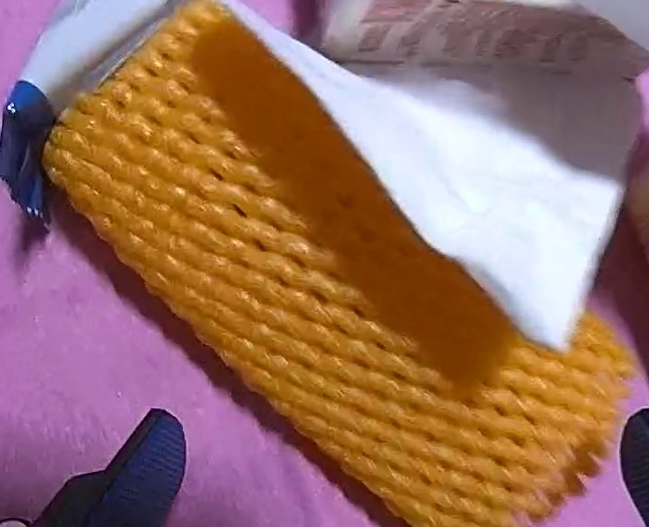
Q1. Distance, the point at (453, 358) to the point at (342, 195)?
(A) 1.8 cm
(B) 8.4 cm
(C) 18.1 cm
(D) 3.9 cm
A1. D

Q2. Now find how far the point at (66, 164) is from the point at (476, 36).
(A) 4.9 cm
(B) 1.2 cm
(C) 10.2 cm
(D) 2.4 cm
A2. C

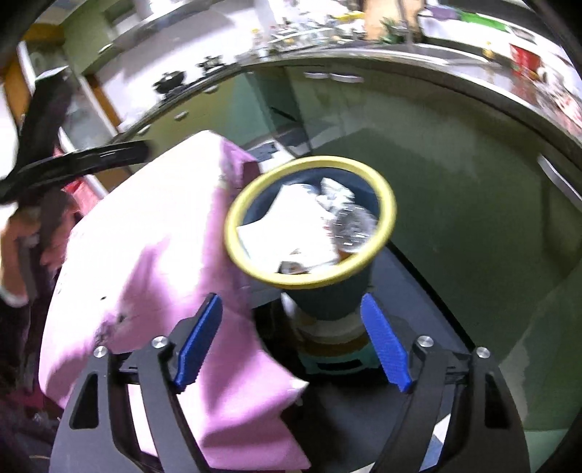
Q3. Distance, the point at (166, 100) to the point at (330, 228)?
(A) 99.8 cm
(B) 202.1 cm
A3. B

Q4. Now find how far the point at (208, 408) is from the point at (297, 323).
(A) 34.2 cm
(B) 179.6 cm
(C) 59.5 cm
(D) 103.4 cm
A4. A

